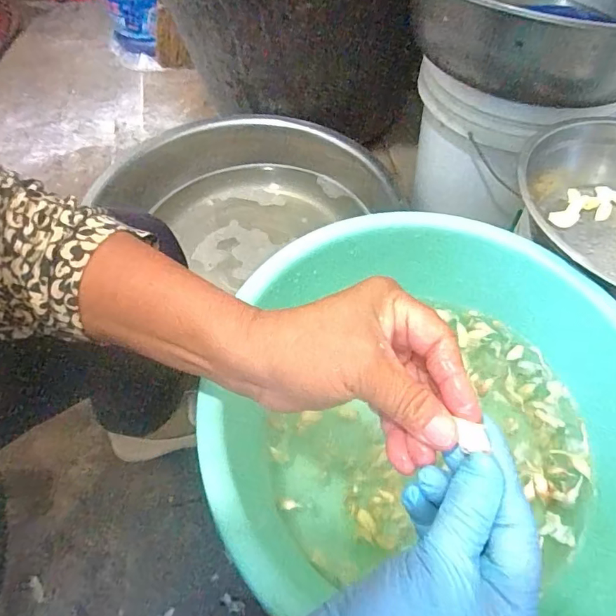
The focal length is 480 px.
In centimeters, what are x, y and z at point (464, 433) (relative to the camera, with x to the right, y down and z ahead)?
(7.5, 5.8, 22.9)

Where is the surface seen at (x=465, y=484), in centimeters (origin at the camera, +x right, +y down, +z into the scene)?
(7.1, 7.7, 21.8)

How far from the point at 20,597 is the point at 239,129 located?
847 mm

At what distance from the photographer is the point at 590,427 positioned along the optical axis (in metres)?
0.415

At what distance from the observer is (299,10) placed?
75.7cm

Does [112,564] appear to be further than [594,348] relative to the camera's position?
Yes

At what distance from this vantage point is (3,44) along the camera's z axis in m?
1.366

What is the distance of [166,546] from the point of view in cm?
69.4

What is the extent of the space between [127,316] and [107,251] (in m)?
0.042

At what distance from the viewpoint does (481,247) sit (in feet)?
1.400

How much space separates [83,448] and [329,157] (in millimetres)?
682

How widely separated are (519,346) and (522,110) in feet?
1.160

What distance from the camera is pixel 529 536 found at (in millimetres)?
205

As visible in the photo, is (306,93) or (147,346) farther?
(306,93)

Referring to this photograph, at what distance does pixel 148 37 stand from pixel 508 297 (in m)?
1.309

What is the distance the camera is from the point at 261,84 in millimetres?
919

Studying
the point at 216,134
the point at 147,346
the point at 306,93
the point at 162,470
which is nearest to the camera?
the point at 147,346

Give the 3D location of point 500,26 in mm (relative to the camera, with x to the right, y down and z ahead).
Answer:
(212, -308, 488)

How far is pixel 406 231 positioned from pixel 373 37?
18.93 inches

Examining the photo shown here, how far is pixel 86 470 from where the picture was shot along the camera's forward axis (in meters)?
0.741

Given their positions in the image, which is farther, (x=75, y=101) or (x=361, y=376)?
(x=75, y=101)

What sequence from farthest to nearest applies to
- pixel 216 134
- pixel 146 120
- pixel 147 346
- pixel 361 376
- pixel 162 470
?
pixel 146 120 > pixel 216 134 > pixel 162 470 > pixel 147 346 > pixel 361 376

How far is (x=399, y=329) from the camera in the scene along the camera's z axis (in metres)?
0.248
